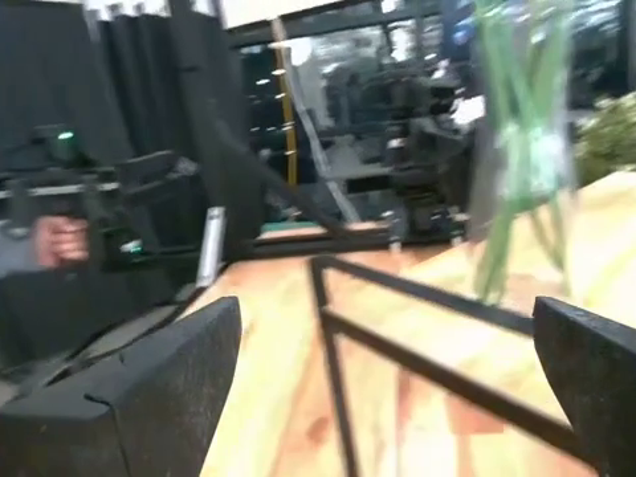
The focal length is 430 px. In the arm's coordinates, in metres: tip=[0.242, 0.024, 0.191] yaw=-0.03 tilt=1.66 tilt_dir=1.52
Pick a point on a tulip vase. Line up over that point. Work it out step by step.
Tulip vase: pixel (524, 172)
Where the gripper would land: below the picture
Offset right in the picture ≈ 0.074 m
Offset up in the picture ≈ 0.105 m
Picture right, in the arm's axes = (cos(yaw), sin(yaw)) = (cos(-0.03), sin(-0.03)) = (1.000, -0.030)
Picture up, in the arm's axes = (-sin(yaw), cos(yaw)) = (0.030, 1.000)
Move = offset right × picture right + offset up × picture up = 0.074 × (1.000, -0.030) + 0.105 × (0.030, 1.000) = (0.077, 0.103) m
Goal = tip + move = (0.242, 0.024) + (0.077, 0.103) = (0.319, 0.127) m
Distance to move = √(0.077² + 0.103²) = 0.129 m
Lined up to begin with (within 0.02 m)? 0.129 ≥ 0.02, so no
